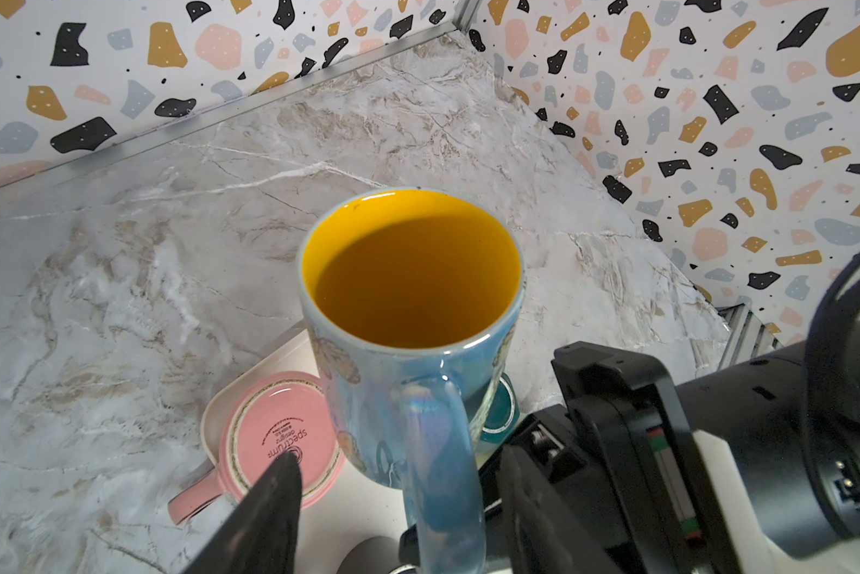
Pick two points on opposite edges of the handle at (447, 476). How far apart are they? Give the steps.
True span ≈ 2.1 cm
Edges: (403, 482), (477, 473)
Span in the image = √((477 − 403)² + (482 − 473)²) = 75 px
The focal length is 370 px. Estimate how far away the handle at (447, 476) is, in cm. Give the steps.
Distance = focal length × true span ÷ span in the image = 370 × 2.1 ÷ 75 = 10.4 cm
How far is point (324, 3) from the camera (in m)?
0.50
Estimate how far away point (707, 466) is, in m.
0.11
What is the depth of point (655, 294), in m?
0.60
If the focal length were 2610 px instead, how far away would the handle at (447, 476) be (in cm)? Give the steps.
Distance = focal length × true span ÷ span in the image = 2610 × 2.1 ÷ 75 = 73.1 cm
